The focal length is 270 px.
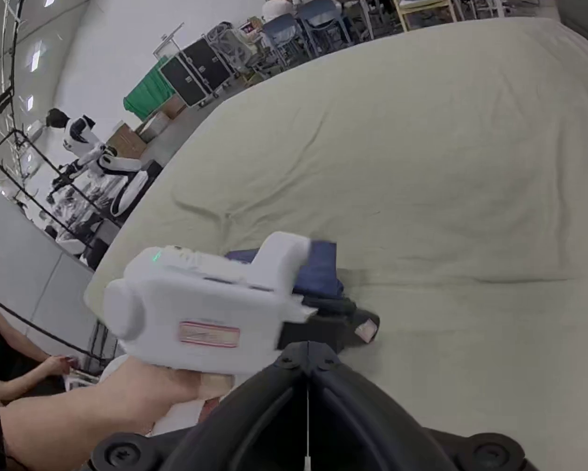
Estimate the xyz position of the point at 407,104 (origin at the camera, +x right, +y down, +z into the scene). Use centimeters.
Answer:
(26.3, -30.8, 54.2)

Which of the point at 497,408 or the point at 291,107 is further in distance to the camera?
the point at 291,107

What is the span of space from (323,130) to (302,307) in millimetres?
563

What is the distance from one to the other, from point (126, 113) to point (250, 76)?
6.64 m

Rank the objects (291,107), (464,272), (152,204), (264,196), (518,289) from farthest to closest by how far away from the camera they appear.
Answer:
1. (152,204)
2. (291,107)
3. (264,196)
4. (464,272)
5. (518,289)

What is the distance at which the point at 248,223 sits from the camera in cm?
57.1

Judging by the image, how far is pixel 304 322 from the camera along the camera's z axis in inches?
7.62

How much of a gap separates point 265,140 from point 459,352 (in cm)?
76.4

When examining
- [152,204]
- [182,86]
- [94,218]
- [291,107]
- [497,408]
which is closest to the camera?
[497,408]

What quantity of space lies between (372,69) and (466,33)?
17.18 inches

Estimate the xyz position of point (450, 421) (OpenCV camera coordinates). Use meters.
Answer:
(0.157, 0.191, 0.197)

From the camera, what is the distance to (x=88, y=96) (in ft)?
22.49

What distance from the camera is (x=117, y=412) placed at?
0.484 ft

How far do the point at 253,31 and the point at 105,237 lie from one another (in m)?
3.88

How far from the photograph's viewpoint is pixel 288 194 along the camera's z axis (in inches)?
22.02

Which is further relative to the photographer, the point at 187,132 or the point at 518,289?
the point at 187,132

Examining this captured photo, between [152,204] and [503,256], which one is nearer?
[503,256]

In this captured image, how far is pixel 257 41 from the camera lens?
321.6cm

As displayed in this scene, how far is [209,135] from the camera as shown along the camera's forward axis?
1248 mm

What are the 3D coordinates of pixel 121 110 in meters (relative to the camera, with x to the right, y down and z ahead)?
(-6.197, -4.427, 7.579)

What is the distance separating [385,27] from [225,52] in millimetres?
2317

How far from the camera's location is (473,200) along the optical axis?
1.076 ft

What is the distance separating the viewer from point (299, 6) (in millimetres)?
2223
